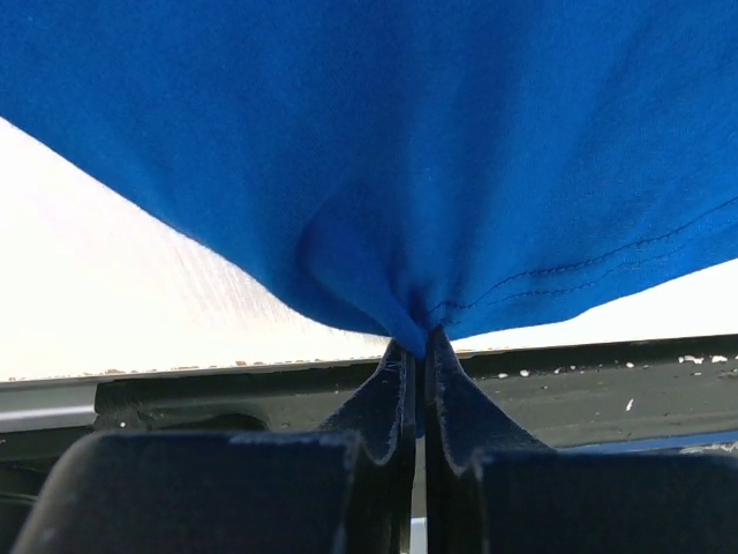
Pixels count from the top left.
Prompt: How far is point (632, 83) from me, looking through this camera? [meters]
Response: about 0.096 m

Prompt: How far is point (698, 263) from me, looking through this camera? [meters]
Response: about 0.129 m

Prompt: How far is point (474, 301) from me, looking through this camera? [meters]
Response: about 0.139 m

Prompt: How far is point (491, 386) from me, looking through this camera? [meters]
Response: about 0.168 m

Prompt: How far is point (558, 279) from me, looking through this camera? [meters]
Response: about 0.133 m

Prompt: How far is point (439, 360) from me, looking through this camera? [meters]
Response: about 0.112 m

